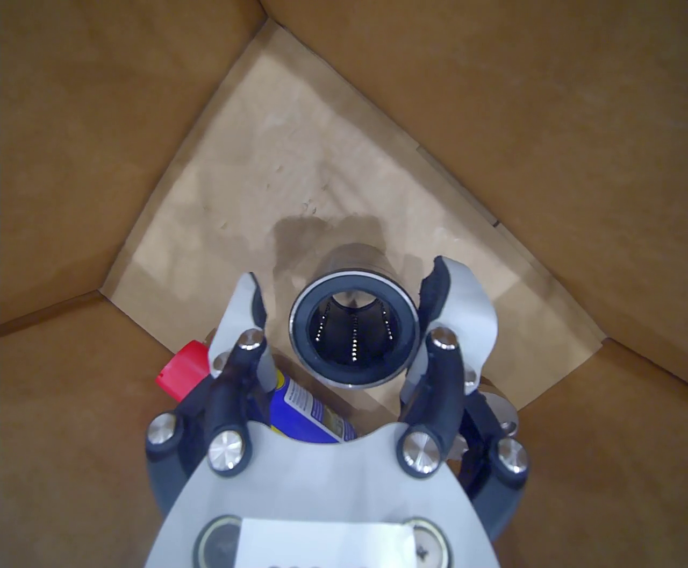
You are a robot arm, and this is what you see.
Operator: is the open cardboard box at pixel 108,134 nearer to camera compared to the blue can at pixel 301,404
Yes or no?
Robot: yes
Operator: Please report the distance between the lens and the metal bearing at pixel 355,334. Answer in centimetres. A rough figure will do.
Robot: 12 centimetres
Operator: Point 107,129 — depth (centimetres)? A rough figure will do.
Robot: 11 centimetres
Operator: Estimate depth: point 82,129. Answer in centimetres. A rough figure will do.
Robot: 10 centimetres
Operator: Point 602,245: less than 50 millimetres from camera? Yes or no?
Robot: no
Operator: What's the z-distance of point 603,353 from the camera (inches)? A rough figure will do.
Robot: 6 inches
